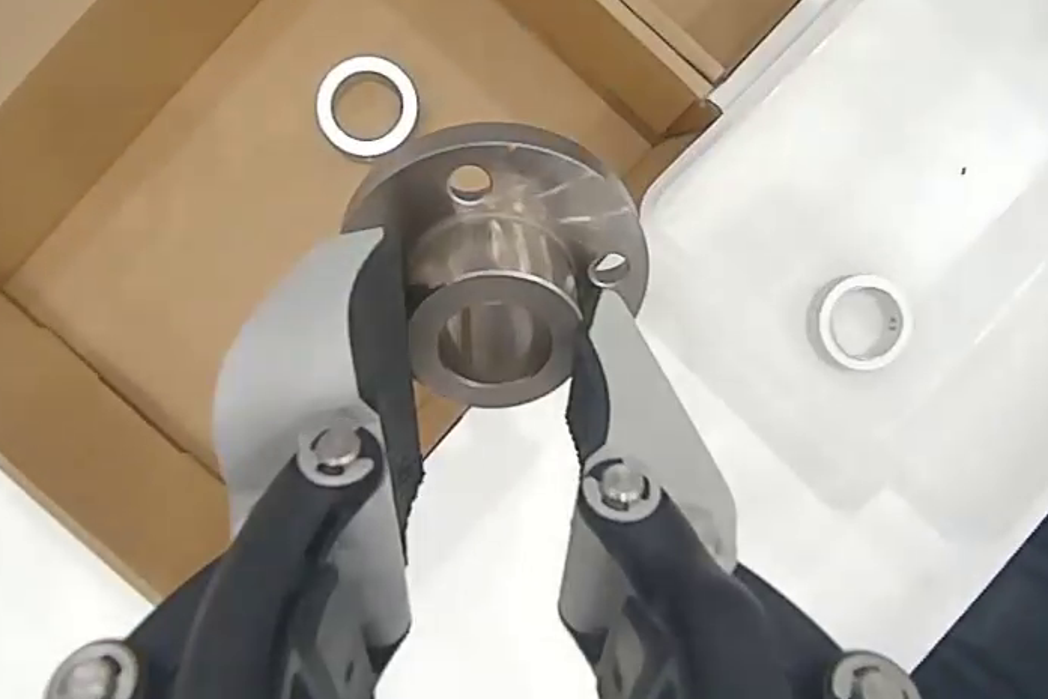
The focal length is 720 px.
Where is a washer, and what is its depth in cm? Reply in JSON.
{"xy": [857, 319], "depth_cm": 36.9}
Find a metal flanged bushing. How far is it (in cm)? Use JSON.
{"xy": [510, 220], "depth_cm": 11.9}
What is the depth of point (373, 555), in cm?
8.9
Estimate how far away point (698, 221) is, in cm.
37.3
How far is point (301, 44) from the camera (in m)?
0.37
